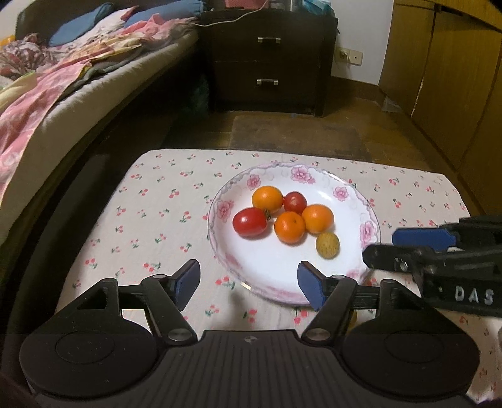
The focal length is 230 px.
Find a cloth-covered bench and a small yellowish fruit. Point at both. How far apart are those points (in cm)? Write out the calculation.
Cloth-covered bench: at (150, 200), depth ≈ 29.7 cm
Small yellowish fruit: at (327, 244), depth ≈ 22.7 cm
Offset across the image ≈ 21.8 cm
Depth offset = 29.7 − 22.7 = 7.0 cm
Total distance = √(offset across the image² + depth offset²) = √(21.8² + 7.0²) = 22.9 cm
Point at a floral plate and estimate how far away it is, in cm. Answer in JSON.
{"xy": [361, 204], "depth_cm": 25.8}
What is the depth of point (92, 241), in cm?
24.5
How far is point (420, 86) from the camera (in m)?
0.766
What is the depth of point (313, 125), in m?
0.467
